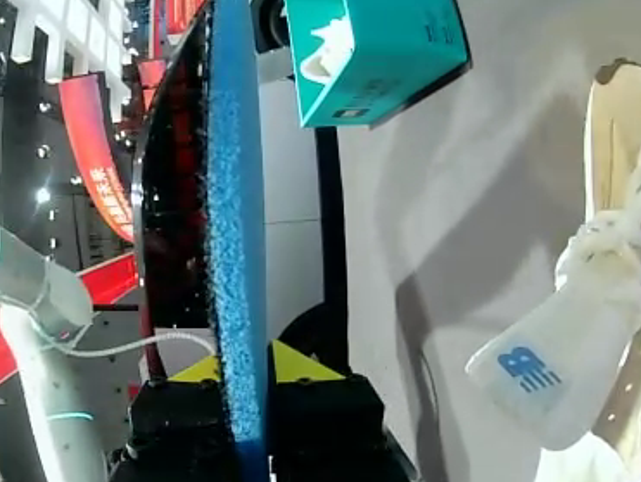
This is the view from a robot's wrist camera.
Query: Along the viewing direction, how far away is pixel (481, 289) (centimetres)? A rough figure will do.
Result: Roughly 40 cm.
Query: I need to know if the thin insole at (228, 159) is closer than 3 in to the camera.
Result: Yes.
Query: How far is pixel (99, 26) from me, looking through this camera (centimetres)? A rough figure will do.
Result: Roughly 549 cm.
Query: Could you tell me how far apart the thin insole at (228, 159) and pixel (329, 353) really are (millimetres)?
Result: Roughly 2839 mm.
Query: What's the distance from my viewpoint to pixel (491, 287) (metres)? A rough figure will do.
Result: Roughly 0.38 m.
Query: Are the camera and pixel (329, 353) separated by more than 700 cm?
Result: No.
